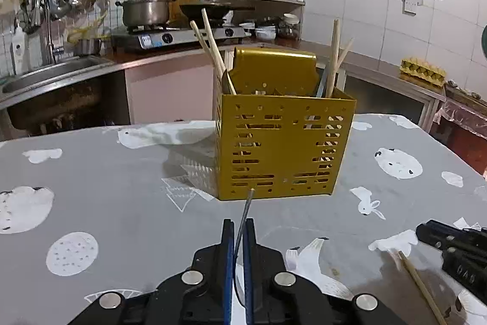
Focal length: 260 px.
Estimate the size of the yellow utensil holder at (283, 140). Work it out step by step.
Actual size ≈ 18.3 cm
Edges: (283, 49), (288, 196)
Size in pixels = √((288 - 283)² + (196 - 49)²) = 147 px
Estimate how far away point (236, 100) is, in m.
0.249
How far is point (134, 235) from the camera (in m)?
0.254
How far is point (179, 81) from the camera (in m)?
1.240
